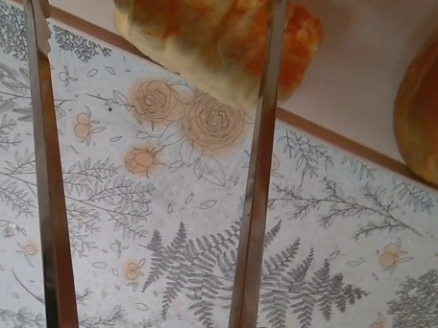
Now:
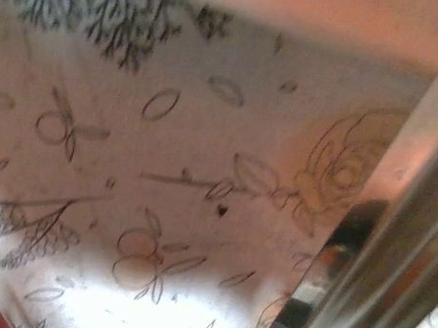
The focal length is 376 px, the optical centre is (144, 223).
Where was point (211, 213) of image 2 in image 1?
[106, 110]
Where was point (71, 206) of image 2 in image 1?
[64, 102]
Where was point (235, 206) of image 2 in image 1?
[114, 108]
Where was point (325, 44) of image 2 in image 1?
[136, 59]
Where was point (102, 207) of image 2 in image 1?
[73, 103]
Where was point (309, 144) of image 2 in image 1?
[135, 89]
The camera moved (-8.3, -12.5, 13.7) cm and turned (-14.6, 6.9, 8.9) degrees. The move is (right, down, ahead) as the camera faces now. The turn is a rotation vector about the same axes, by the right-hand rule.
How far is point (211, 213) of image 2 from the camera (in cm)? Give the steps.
Match in image 1: (106, 110)
Lens distortion: small
Without the rotation = (106, 110) rotated by (14.6, -6.9, -8.9) degrees = (24, 3)
Parallax in y = 3 - 213 = -210 px
Pixels from centre = 3 - 223 = -220 px
Depth = (focal length × move down - pixels from centre × move ahead) / parallax = (376 × (-12.5) - (-220) × 13.7) / (-210) = (-4700 - (-3014)) / (-210) = -1686 / (-210) = 8.0 cm
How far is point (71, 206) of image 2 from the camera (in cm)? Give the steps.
Match in image 1: (64, 102)
Lens distortion: small
Without the rotation = (64, 102) rotated by (14.6, -6.9, -8.9) degrees = (-28, -2)
Parallax in y = -2 - 206 = -208 px
Pixels from centre = -2 - 223 = -225 px
Depth = (focal length × move down - pixels from centre × move ahead) / parallax = (376 × (-12.5) - (-225) × 13.7) / (-208) = (-4700 - (-3082.5)) / (-208) = -1617.5 / (-208) = 7.8 cm
